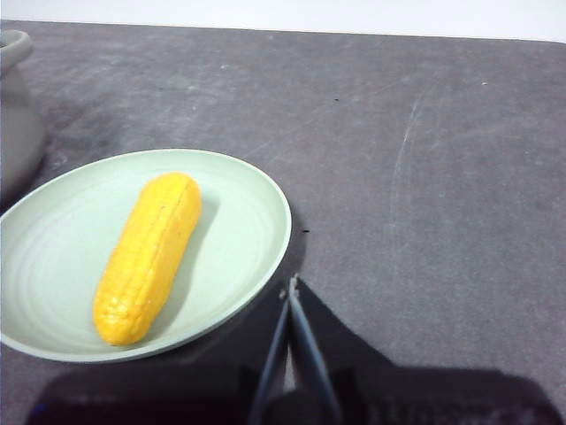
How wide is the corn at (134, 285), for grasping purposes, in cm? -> Just about 3.8 cm.
